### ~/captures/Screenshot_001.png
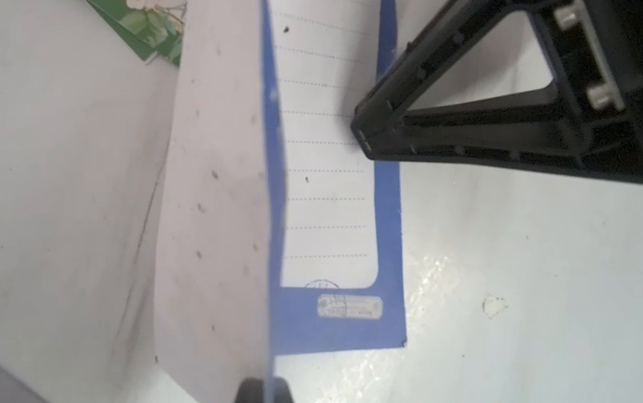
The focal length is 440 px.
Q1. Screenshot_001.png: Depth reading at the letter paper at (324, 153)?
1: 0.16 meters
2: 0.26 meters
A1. 1

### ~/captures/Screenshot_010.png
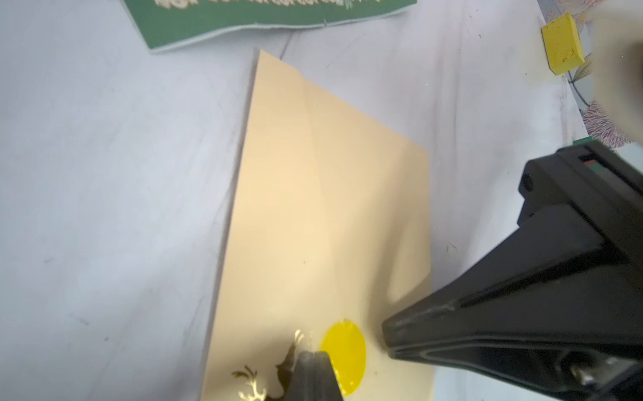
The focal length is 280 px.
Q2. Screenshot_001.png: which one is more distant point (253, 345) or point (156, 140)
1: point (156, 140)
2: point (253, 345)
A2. 1

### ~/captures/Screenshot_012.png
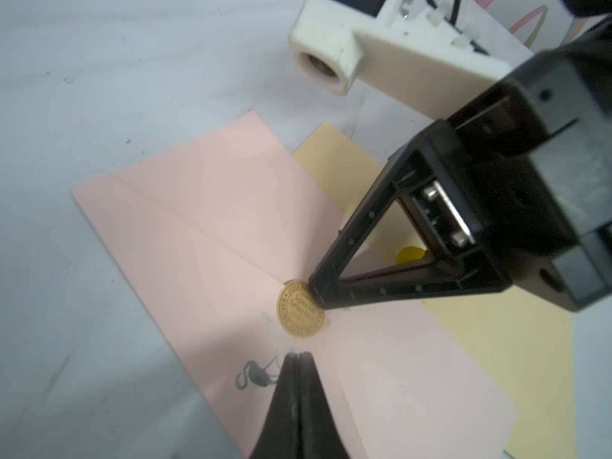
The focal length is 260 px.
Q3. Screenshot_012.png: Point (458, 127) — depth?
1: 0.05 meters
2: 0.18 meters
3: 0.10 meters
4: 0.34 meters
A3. 3

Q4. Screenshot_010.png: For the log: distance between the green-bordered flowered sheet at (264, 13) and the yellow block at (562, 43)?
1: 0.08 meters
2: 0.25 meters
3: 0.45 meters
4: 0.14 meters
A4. 3

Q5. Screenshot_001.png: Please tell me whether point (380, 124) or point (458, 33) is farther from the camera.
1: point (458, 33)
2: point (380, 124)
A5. 2

